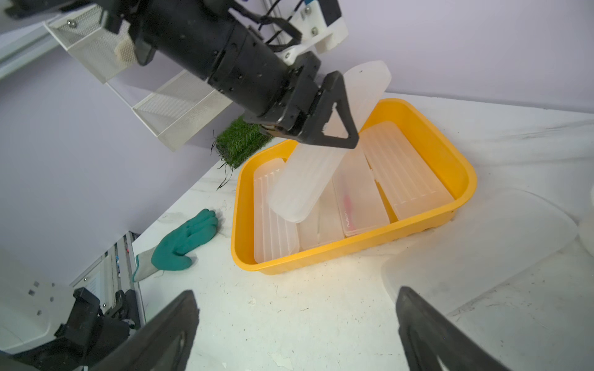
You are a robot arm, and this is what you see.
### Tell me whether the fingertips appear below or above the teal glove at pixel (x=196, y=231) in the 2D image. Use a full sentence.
In the 2D image, the fingertips are below the teal glove at pixel (x=196, y=231).

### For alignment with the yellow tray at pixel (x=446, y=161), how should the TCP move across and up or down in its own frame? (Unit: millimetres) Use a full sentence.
Move the gripper 218 millimetres to the right and 22 millimetres down.

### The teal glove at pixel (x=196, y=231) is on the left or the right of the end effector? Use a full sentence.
For alignment with the teal glove at pixel (x=196, y=231), the direction of travel is left.

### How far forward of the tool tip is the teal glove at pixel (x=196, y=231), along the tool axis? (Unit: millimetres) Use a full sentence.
Along the tool axis, the teal glove at pixel (x=196, y=231) sits beyond the tool tip by 310 millimetres.

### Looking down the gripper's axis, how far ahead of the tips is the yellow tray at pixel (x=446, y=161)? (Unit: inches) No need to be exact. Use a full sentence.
Along the gripper's pointing direction, the yellow tray at pixel (x=446, y=161) lies ahead of the fingertips by 9 inches.

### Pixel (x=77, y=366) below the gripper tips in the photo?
Yes.

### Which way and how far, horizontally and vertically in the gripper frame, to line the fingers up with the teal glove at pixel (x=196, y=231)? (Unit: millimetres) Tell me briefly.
Go 221 millimetres to the left and 216 millimetres down.

